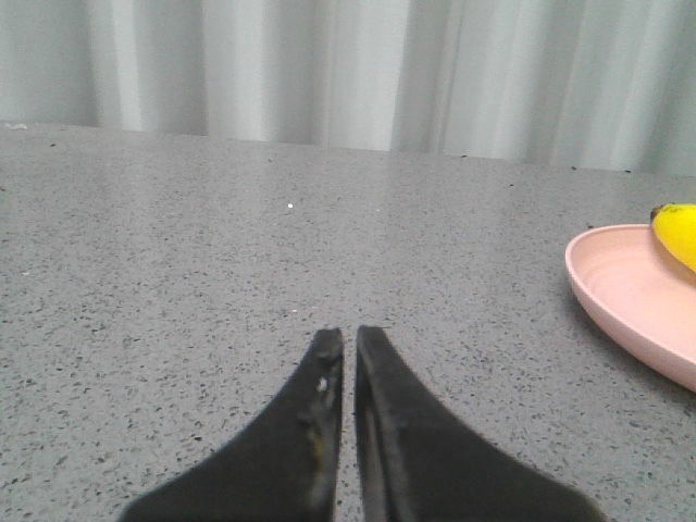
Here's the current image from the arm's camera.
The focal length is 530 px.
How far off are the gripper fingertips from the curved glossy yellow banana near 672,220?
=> roughly 33.0 centimeters
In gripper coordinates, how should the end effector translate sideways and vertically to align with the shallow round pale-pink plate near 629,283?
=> 18.8 centimeters right / 8.0 centimeters down
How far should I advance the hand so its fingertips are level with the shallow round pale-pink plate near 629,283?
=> roughly 22.4 centimeters
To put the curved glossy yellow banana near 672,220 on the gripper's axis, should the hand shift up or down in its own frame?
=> down
